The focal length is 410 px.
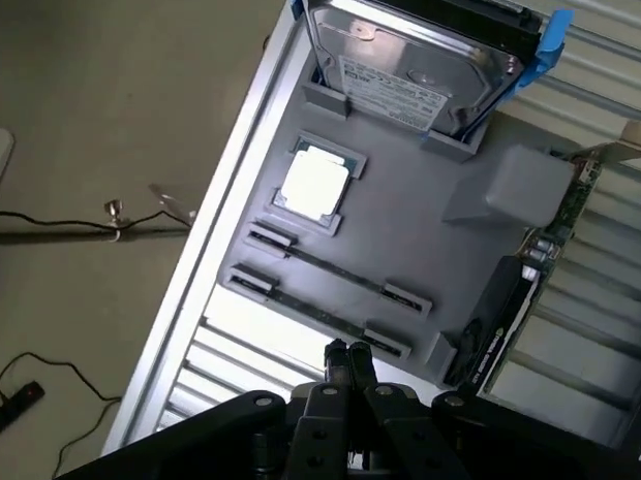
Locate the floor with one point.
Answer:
(48, 227)

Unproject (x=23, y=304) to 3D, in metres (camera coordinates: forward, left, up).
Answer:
(1.255, 0.937, -0.202)

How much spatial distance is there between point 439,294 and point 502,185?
0.150m

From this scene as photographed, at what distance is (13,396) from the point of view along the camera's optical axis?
1.235m

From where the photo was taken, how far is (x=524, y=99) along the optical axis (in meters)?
0.305

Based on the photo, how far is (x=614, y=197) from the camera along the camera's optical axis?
29.9 cm

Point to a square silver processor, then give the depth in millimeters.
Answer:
[316, 185], 299 millimeters

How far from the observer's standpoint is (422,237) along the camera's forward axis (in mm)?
304

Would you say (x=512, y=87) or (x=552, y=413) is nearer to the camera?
(x=512, y=87)

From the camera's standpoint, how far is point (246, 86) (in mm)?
1185

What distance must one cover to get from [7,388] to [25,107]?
2.942 ft

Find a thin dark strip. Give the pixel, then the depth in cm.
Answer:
(338, 270), 30.5 cm

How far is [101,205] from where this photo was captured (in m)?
1.239

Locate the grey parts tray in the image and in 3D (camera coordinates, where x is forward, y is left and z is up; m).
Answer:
(399, 243), at (0.306, -0.059, -0.002)

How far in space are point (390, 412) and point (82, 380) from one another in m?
1.417

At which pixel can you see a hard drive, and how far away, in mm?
[410, 67], 193 mm

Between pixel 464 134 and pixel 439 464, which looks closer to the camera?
pixel 439 464

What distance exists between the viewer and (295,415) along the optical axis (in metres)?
0.104

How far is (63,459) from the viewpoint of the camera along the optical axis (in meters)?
1.243

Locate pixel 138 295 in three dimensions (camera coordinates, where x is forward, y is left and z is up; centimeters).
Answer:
(121.1, 54.9, -16.8)

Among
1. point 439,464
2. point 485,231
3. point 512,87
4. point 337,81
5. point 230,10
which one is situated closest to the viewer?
point 439,464

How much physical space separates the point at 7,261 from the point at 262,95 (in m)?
1.345
